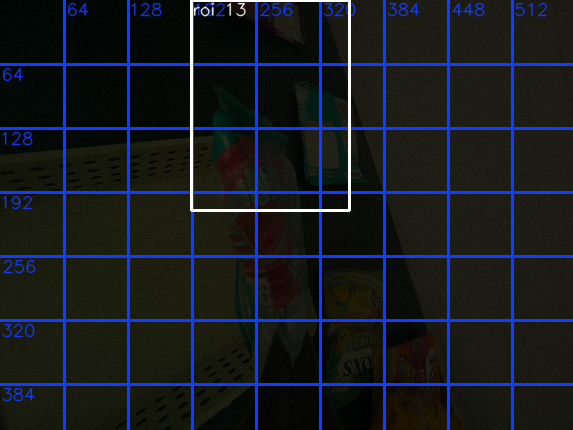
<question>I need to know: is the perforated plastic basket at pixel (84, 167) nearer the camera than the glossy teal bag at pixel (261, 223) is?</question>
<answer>Nope.</answer>
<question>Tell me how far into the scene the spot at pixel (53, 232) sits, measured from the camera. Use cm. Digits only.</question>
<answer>22.3</answer>
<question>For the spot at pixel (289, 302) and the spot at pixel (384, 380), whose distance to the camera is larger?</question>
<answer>spot at pixel (384, 380)</answer>
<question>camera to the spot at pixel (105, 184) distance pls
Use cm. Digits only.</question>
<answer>23.9</answer>
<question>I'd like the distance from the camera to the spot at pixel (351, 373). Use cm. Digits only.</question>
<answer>35.7</answer>
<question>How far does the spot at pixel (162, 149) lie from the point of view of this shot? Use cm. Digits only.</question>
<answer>21.3</answer>
